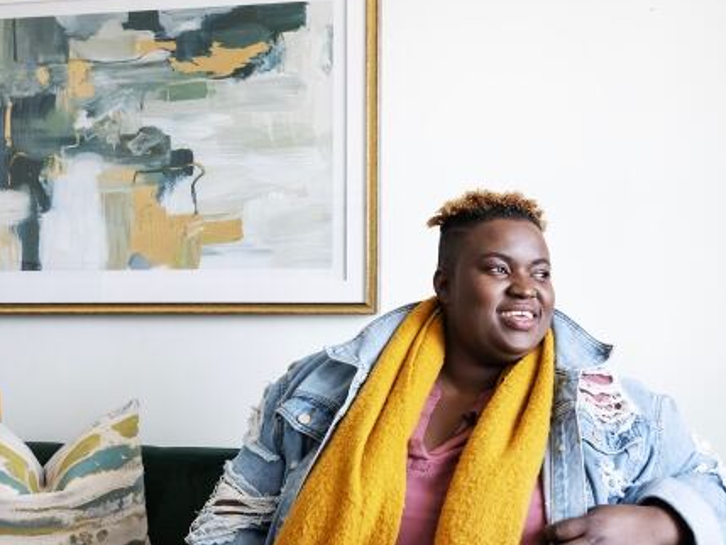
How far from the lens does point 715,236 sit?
1.97 m

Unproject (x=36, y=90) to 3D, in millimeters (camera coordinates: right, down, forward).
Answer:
(-779, -432, 2232)

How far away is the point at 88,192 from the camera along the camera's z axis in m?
2.18

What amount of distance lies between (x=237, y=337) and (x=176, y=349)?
0.49 ft

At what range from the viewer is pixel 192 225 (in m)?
2.13

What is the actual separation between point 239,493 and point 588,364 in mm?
567

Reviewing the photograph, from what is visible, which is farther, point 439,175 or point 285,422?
point 439,175

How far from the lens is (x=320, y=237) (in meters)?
2.08

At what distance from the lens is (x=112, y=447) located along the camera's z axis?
177 cm

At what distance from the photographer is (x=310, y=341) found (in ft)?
6.87

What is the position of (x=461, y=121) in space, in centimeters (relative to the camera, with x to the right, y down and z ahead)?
(22, -33, 207)

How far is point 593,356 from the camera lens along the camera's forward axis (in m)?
1.45

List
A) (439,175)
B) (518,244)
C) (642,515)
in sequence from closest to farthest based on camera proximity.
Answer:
(642,515) < (518,244) < (439,175)

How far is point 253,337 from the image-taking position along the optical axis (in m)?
2.11

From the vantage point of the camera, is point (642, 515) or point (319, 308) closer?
point (642, 515)

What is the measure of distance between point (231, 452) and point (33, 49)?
109 cm

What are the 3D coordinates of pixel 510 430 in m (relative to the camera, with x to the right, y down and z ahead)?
(0.21, 0.22, 1.30)

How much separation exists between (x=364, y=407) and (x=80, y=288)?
3.49 ft

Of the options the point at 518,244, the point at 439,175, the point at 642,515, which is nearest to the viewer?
the point at 642,515

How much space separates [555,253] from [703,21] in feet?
1.87

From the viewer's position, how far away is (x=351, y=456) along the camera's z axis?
1.28m

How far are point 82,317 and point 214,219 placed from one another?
15.9 inches

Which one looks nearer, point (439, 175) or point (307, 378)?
point (307, 378)
